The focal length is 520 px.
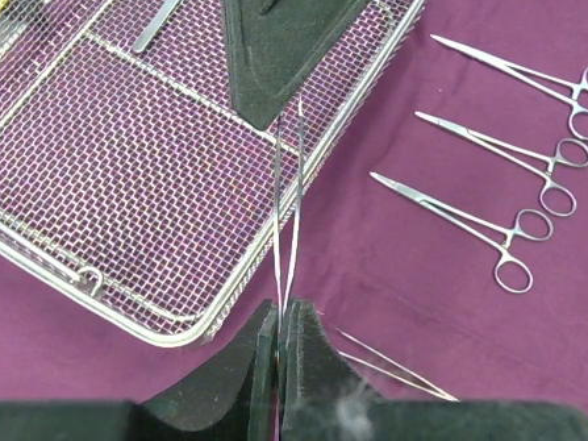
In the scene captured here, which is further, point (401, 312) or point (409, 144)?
point (409, 144)

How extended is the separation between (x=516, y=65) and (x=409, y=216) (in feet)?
0.54

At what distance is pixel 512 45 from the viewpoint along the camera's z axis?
42.8 centimetres

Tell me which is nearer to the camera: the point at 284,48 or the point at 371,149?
the point at 284,48

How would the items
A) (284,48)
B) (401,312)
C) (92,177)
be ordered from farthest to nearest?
(92,177)
(401,312)
(284,48)

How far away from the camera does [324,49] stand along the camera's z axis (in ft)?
0.56

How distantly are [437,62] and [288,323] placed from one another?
356 mm

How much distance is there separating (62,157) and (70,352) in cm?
14.1

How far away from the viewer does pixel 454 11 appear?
0.44 meters

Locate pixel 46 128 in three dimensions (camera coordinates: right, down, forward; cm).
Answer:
(-18.4, -6.8, 39.1)

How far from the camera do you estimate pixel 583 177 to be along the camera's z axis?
1.281 ft

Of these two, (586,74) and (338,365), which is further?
(586,74)

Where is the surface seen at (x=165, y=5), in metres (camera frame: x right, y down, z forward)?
(-0.103, -0.171, 0.424)

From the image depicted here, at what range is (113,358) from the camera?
1.111ft

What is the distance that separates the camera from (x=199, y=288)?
0.35 metres

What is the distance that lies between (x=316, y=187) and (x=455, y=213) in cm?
10.5

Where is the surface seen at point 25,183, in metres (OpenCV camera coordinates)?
(-0.192, -0.026, 0.374)

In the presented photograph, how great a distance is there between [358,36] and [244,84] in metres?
0.28

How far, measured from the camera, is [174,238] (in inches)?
14.30

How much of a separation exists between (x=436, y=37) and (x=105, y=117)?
27.0 cm

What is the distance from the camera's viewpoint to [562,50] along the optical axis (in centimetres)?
42.8

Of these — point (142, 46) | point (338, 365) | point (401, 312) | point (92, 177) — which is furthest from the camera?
point (142, 46)

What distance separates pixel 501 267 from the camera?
36.5cm
